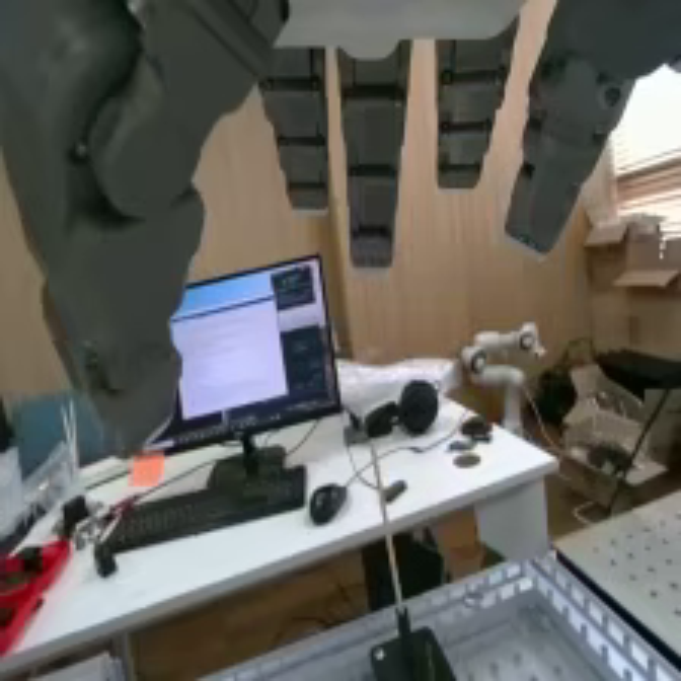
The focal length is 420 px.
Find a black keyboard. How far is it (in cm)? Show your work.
Location: (208, 509)
Endpoints: (114, 532), (304, 487)
Span in pixels = √((304 - 114)² + (532 - 487)²) = 195 px
True span ≈ 42.3 cm
Distance from the camera = focal length × true span / span in pixels = 420 × 42.3 / 195 = 91.1 cm
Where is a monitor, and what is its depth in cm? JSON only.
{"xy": [256, 348], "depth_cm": 108.0}
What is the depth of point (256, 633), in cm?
165.9
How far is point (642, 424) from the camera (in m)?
2.071
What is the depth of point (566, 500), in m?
2.153
